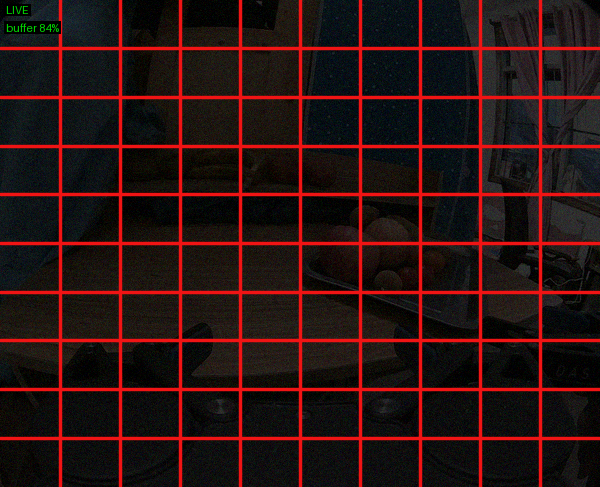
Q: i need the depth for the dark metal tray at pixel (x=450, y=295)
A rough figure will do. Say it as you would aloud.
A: eleven inches
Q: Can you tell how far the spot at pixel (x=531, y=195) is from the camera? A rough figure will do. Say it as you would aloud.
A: seventy-four inches
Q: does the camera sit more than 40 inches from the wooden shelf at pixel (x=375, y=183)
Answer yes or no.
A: no
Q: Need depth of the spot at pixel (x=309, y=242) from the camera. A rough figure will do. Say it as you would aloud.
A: sixteen inches
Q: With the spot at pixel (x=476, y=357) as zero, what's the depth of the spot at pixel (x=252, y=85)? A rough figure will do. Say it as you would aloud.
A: sixteen inches
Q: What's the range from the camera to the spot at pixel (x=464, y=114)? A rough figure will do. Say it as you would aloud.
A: twenty-three inches
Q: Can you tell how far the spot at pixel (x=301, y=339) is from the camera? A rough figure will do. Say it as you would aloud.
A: eight inches
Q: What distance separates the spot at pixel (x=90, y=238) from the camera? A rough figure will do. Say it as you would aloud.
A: thirteen inches
